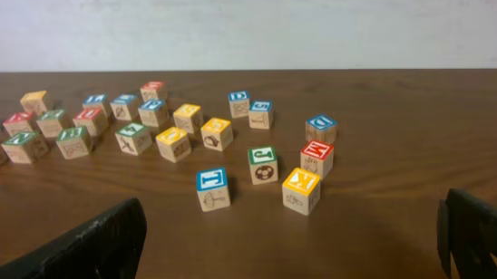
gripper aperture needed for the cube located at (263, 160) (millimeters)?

30 mm

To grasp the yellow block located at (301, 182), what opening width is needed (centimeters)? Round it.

3 cm

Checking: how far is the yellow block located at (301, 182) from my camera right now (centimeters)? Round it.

30 cm

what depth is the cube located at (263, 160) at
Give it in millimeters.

329 mm

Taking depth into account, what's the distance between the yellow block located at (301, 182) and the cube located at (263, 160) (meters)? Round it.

0.05 m

